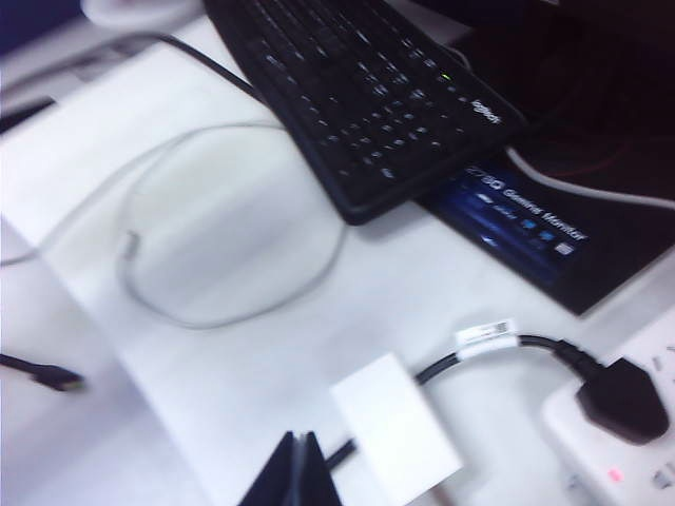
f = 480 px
Operator: The plug at pixel (619, 400): how wide? Answer in a sentence.
Robot: Side to side, the width of the plug at pixel (619, 400) is about 33 millimeters.
Operator: Between the keyboard and the plug at pixel (619, 400), what's closest to the camera? Answer in a sentence.
Robot: For the keyboard versus the plug at pixel (619, 400), closer to the camera is the plug.
